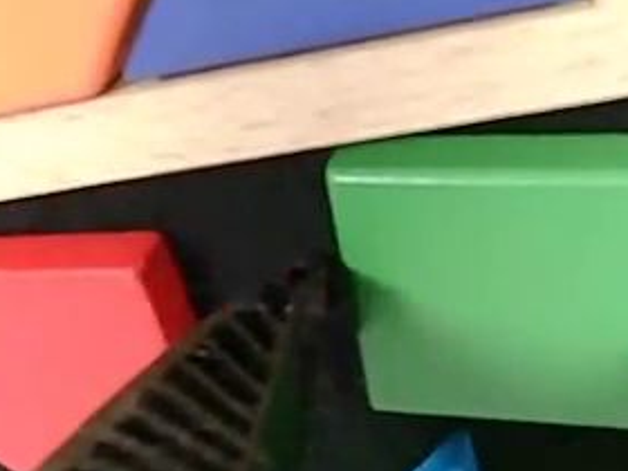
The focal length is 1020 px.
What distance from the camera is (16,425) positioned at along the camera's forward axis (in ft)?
0.542

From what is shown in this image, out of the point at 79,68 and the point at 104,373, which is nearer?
the point at 79,68

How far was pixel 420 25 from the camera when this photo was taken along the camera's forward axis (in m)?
0.108

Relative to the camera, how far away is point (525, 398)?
135 mm

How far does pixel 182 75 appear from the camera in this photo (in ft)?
0.397

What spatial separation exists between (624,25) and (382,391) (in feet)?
0.208

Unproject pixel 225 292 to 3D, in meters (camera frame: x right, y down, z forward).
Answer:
(-0.012, 0.008, 0.146)

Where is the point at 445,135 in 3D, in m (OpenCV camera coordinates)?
(0.016, -0.012, 0.121)

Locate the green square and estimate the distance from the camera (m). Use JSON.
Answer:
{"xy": [505, 272], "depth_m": 0.123}

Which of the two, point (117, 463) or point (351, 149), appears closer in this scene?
point (117, 463)

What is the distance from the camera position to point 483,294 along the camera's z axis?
0.414 ft

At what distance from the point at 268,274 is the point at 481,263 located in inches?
1.27

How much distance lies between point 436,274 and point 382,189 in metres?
0.014

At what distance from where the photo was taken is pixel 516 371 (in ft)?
0.434

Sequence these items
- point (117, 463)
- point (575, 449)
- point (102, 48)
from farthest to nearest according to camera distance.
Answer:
1. point (575, 449)
2. point (102, 48)
3. point (117, 463)

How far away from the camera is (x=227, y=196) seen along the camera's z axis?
0.135 metres

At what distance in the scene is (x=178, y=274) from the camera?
0.146 meters

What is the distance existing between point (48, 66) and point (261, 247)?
0.036 metres
